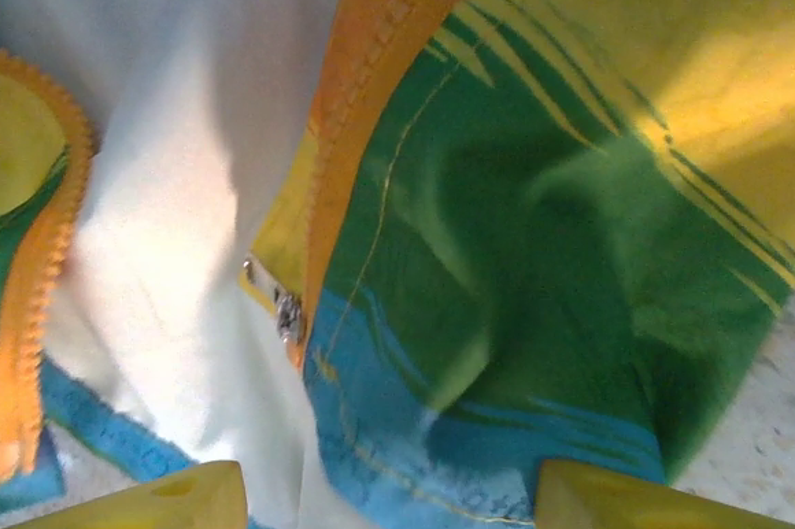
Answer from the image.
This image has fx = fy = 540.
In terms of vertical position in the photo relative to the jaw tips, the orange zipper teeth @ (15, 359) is further up.
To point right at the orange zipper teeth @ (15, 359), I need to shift 8.3 cm to the left and 0.6 cm up.
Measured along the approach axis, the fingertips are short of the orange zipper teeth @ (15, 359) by 3.0 cm.
